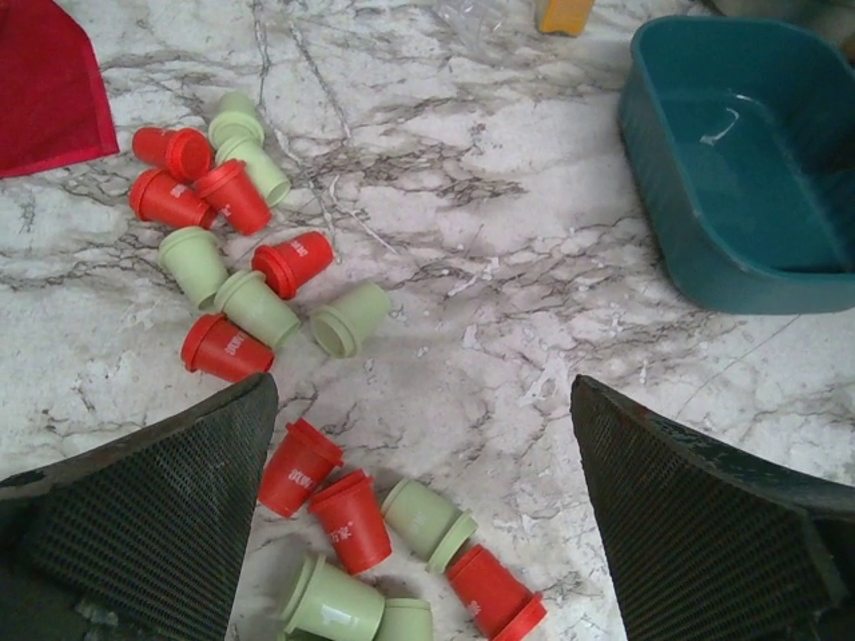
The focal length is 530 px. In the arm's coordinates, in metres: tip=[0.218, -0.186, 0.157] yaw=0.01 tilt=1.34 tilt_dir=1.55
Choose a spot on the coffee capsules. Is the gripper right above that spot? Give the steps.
Coffee capsules: at (291, 262)
Going straight down, the gripper lands at: (377, 480)
Error right in the picture ≈ -0.056 m
Error up in the picture ≈ 0.119 m
Picture right, in the arm's axes = (cos(yaw), sin(yaw)) = (cos(0.01), sin(0.01)) = (1.000, 0.010)
Picture up, in the arm's axes = (-sin(yaw), cos(yaw)) = (-0.010, 1.000)
Move = error right × picture right + error up × picture up = -0.056 × (1.000, 0.010) + 0.119 × (-0.010, 1.000) = (-0.057, 0.118) m
New position = tip + move = (0.218, -0.186) + (-0.057, 0.118) = (0.161, -0.068) m
Distance to move = √((-0.057)² + 0.118²) = 0.131 m
Lined up (within 0.02 m)? 0.131 ≥ 0.02, so no
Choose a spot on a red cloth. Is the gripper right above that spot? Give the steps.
Red cloth: at (46, 80)
Going straight down, the gripper lands at: (377, 480)
Error right in the picture ≈ -0.251 m
Error up in the picture ≈ 0.275 m
Picture right, in the arm's axes = (cos(yaw), sin(yaw)) = (cos(0.01), sin(0.01)) = (1.000, 0.010)
Picture up, in the arm's axes = (-sin(yaw), cos(yaw)) = (-0.010, 1.000)
Move = error right × picture right + error up × picture up = -0.251 × (1.000, 0.010) + 0.275 × (-0.010, 1.000) = (-0.254, 0.272) m
New position = tip + move = (0.218, -0.186) + (-0.254, 0.272) = (-0.036, 0.086) m
Distance to move = √((-0.254)² + 0.272²) = 0.372 m
Lined up (within 0.02 m)? 0.372 ≥ 0.02, so no
